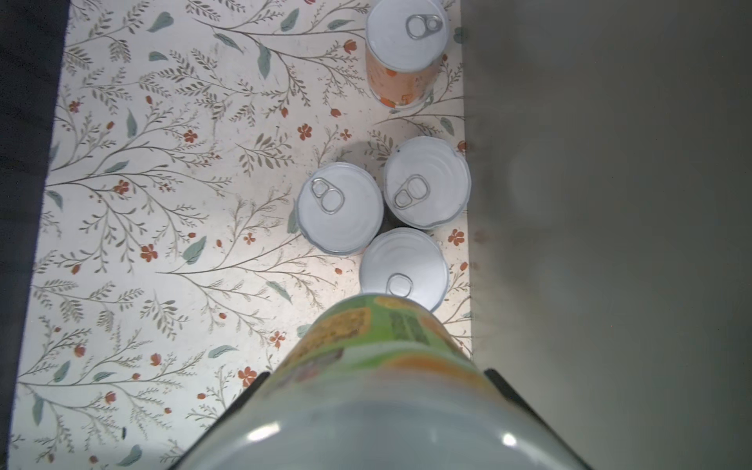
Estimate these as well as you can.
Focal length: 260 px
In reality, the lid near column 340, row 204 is seven centimetres wide.
